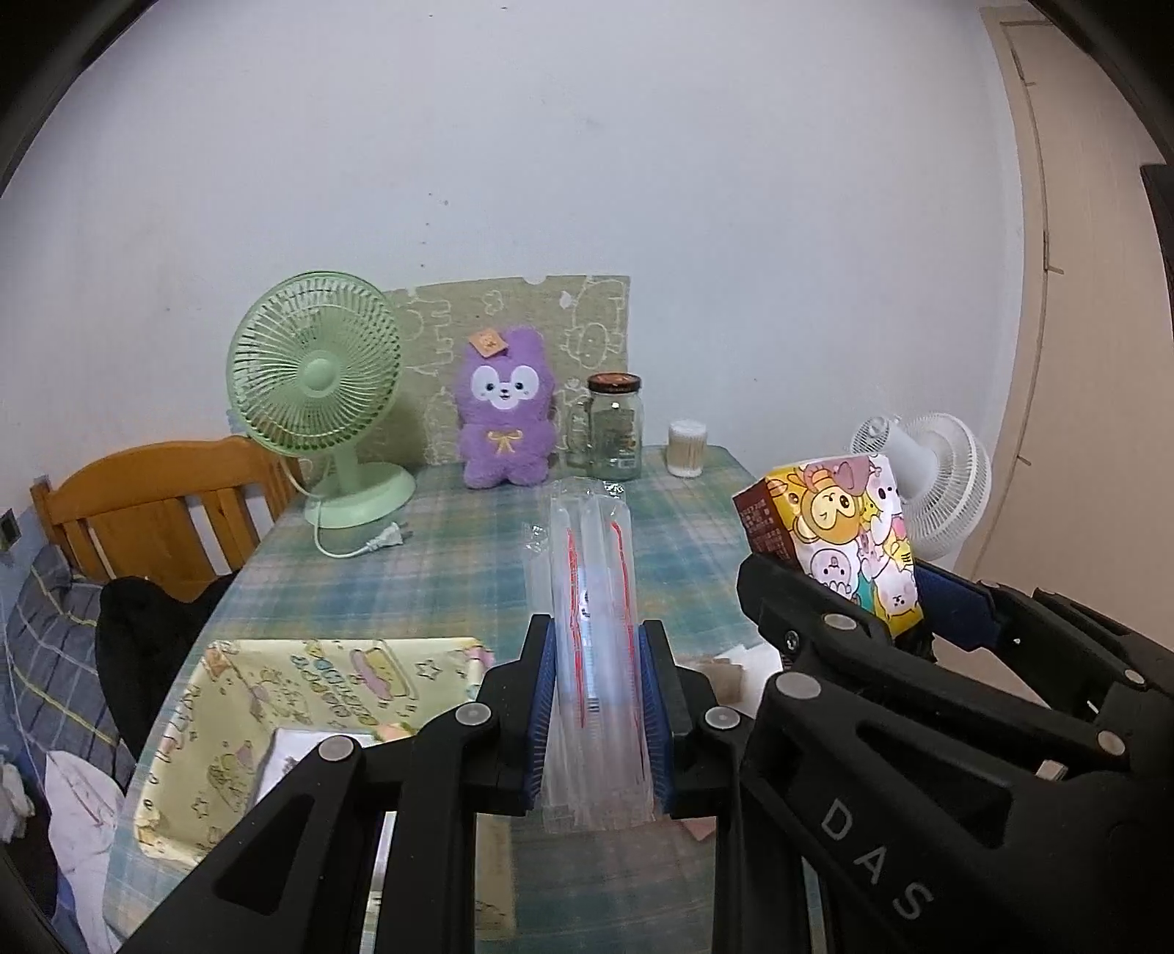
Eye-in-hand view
Input: If a depth image from this camera shows near things brighter, would the purple plush at (503, 392) appear darker than the green fan at (315, 349)?
a. no
b. yes
Output: b
Input: Applying a synthetic depth-of-field filter focused right near the lens, which would lose less detail, the purple plush at (503, 392) or the green fan at (315, 349)?
a. the purple plush
b. the green fan
Output: b
Input: Supposing the image were spun a quarter turn twice, would the green fan at (315, 349) lie to the left or right of the purple plush at (503, 392)?
a. left
b. right
Output: b
